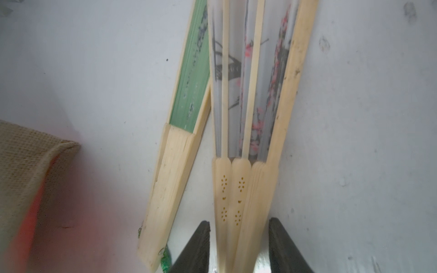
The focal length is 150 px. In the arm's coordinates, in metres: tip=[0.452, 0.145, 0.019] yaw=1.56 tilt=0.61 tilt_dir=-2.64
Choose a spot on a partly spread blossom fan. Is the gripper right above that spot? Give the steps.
Partly spread blossom fan: at (246, 106)
Going straight down, the gripper lands at: (230, 228)
Gap right in the image ≈ 0.010 m
Gap up in the image ≈ 0.068 m
Image right, in the arm's axes = (cos(yaw), sin(yaw)) = (cos(1.56), sin(1.56)) = (0.011, 1.000)
Image up, in the arm's axes = (-sin(yaw), cos(yaw)) = (-1.000, 0.011)
Move = gap right · image right + gap up · image up = 0.010 · (0.011, 1.000) + 0.068 · (-1.000, 0.011) = (-0.068, 0.011) m
Goal = tip + move = (0.452, 0.145) + (-0.068, 0.011) = (0.384, 0.156) m
Length of the move = √((-0.068)² + 0.011²) = 0.069 m
Lined up (within 0.02 m)? 0.069 ≥ 0.02, so no
